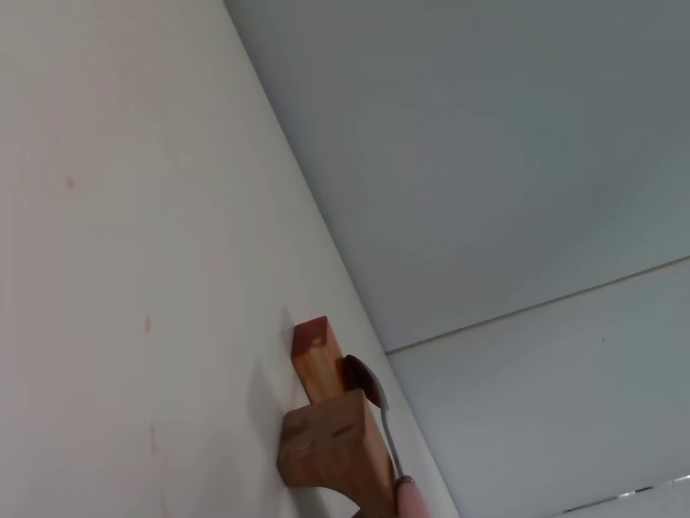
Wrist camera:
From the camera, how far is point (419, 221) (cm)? The camera is 58 centimeters from point (419, 221).
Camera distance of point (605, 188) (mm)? 583 millimeters or so.
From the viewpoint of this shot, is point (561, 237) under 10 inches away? No
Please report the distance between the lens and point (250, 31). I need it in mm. 471 millimeters from the camera.
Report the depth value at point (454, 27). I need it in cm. It's roughly 48 centimeters from the lens.
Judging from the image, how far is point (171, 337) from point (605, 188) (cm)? Somewhere around 51 centimeters.
